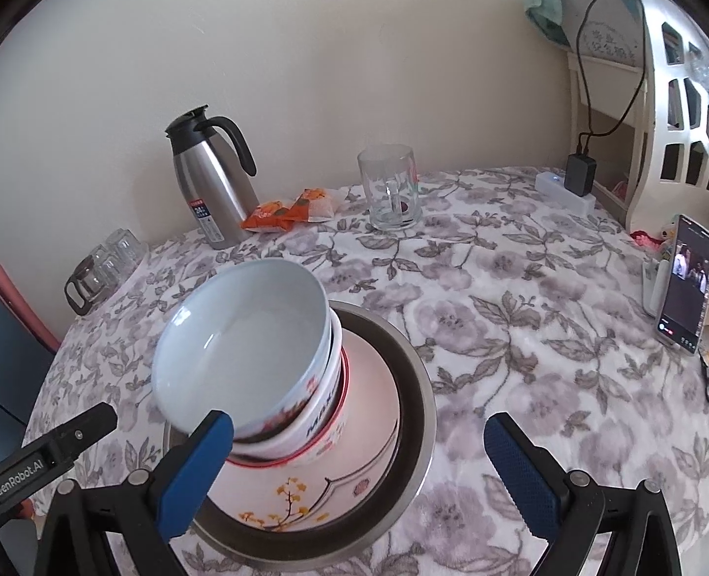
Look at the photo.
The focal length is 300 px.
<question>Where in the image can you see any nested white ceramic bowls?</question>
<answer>252,361</answer>
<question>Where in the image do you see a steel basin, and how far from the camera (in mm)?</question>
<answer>417,386, 203 millimetres</answer>
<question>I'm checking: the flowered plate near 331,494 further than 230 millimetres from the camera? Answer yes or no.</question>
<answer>no</answer>
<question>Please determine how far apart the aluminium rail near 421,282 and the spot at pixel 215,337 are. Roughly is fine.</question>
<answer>This image doesn't seem to have an aluminium rail in it.</answer>
